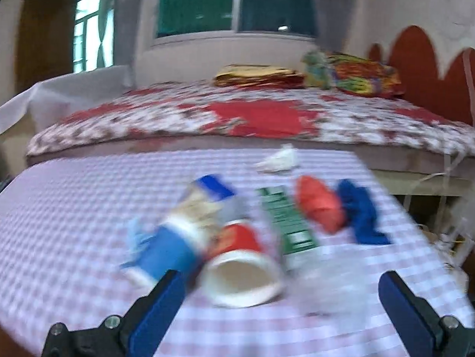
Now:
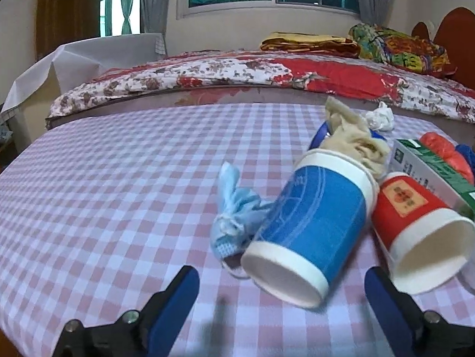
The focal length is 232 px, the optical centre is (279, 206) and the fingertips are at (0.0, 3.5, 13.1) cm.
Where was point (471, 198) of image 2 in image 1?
[288, 238]
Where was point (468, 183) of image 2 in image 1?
[307, 222]
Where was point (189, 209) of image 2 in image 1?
[119, 245]
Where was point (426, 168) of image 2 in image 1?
[268, 214]
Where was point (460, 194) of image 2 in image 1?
[284, 235]
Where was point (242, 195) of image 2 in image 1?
[143, 237]
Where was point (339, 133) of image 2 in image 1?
[188, 198]
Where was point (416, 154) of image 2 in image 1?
[264, 202]
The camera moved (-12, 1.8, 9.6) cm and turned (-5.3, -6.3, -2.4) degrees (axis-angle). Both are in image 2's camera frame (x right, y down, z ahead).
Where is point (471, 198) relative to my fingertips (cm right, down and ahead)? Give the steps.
In image 1: (288, 238)
Lens distortion: too large to triangulate
Estimated depth ≈ 14.4 cm
Right of the camera ≈ 16.0 cm
Down from the camera ≈ -0.7 cm
Offset = (right, down, depth) - fingertips = (16.0, -0.7, 14.4) - (0.0, 3.5, 13.1) = (16.0, -4.2, 1.3) cm
Between the fingers? no
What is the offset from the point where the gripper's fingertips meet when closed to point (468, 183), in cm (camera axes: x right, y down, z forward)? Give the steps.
In image 1: (307, 222)
Lens distortion: too large to triangulate
Estimated depth ≈ 16.1 cm
Right of the camera ≈ 17.5 cm
Down from the camera ≈ -2.1 cm
Offset = (right, down, depth) - fingertips = (17.5, -2.1, 16.1) - (0.0, 3.5, 13.1) = (17.5, -5.6, 3.0) cm
Between the fingers? no
